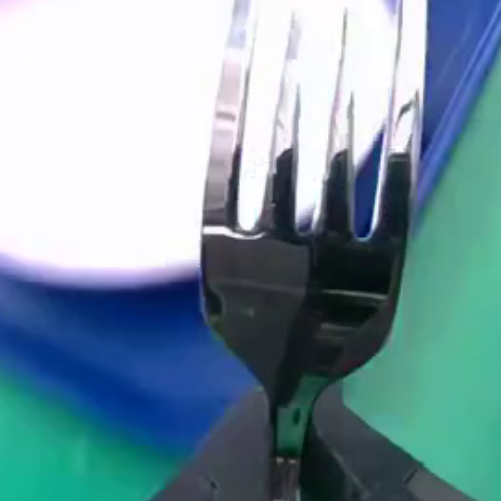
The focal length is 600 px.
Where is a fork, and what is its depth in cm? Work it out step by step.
Position in the image: (301, 284)
Endpoints: (201, 283), (394, 309)
Size in pixels = √((394 − 201)² + (309 − 283)²) = 195 px
Real size ≈ 2.7 cm
Distance = focal length × real size / size in pixels = 600 × 2.7 / 195 = 8.3 cm
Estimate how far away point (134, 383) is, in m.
0.25
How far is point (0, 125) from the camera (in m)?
0.31
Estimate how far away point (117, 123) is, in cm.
30.5
